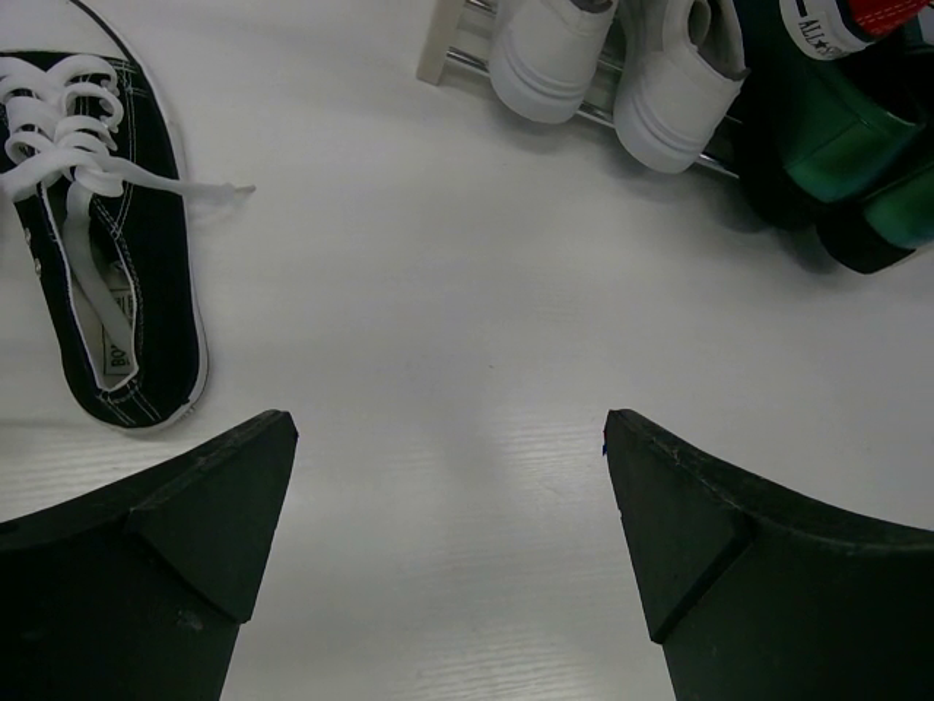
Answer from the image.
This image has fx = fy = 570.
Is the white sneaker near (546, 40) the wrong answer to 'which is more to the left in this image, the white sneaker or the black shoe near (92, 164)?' yes
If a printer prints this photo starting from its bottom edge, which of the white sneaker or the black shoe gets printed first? the black shoe
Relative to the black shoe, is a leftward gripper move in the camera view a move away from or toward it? toward
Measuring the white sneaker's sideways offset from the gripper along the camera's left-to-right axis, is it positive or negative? positive
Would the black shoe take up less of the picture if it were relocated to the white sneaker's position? yes
